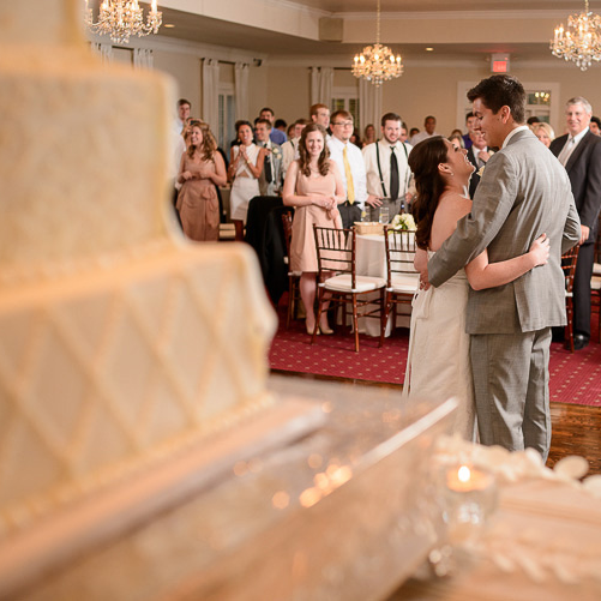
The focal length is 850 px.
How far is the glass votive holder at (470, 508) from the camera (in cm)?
142.0
